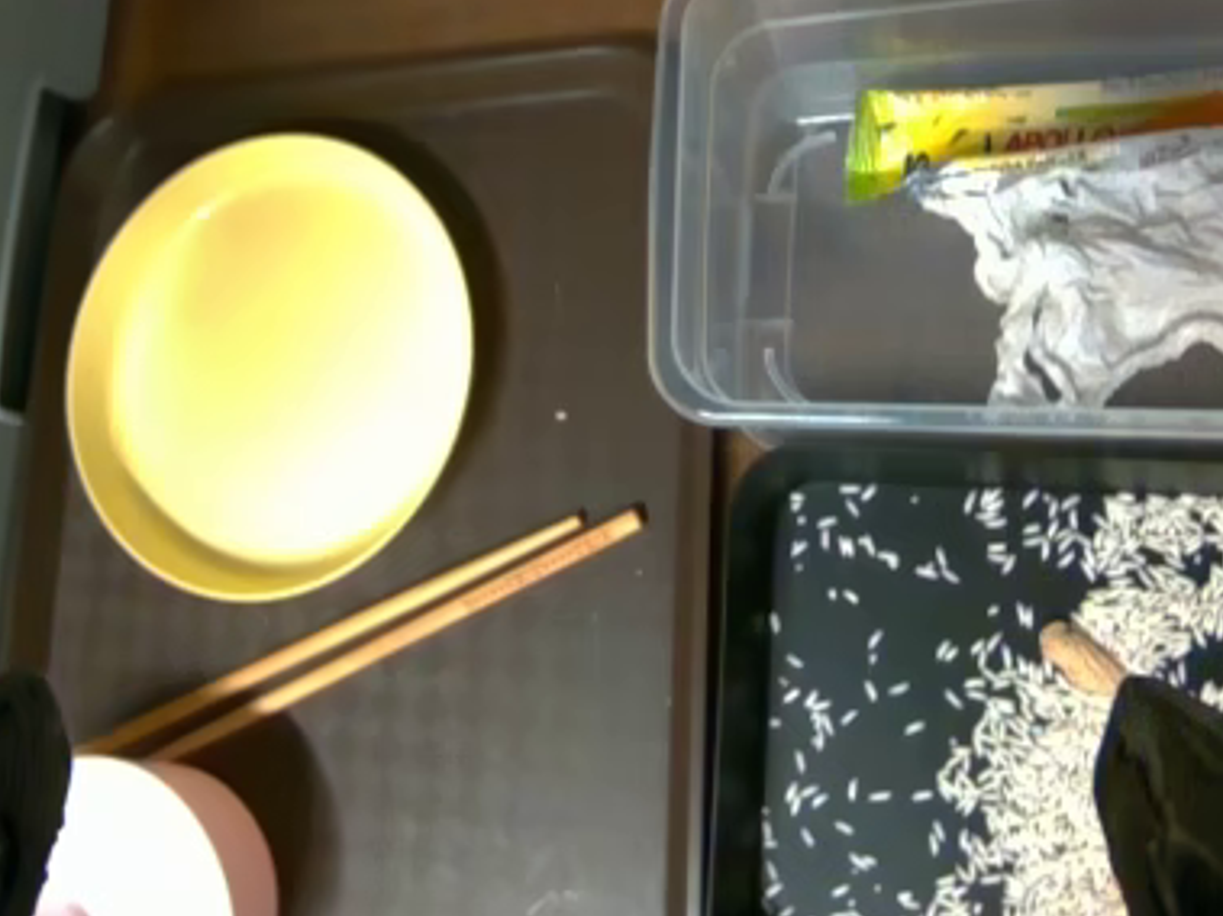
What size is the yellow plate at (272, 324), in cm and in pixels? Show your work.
True span ≈ 18.4 cm
Edge pixels: (269, 137), (269, 598)
Span in pixels = 598 − 137 = 461 px
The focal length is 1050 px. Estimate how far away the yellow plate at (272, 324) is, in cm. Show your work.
Depth = focal length × true span ÷ span in pixels = 1050 × 18.4 ÷ 461 = 41.9 cm
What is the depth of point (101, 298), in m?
0.44
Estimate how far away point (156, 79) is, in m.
0.48
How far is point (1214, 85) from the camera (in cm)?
31.2
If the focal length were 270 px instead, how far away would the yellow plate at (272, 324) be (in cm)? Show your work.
Depth = focal length × true span ÷ span in pixels = 270 × 18.4 ÷ 461 = 10.8 cm
